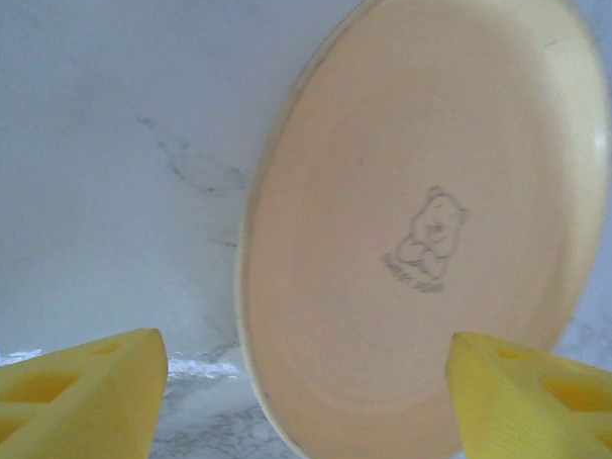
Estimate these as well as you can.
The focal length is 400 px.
In the real scene, the point at (x=8, y=22) and the point at (x=384, y=392) are separated by nineteen centimetres, point to point.
Of the point at (x=338, y=127) and the point at (x=384, y=392), the camera is closer to the point at (x=338, y=127).
The distance from the camera to the point at (x=500, y=402) comes out to seven centimetres.
In this photo, of the point at (x=8, y=22) and the point at (x=120, y=278), the one closer to the camera is the point at (x=8, y=22).
The distance of the point at (x=120, y=278) from the point at (x=338, y=127) is about nine centimetres.
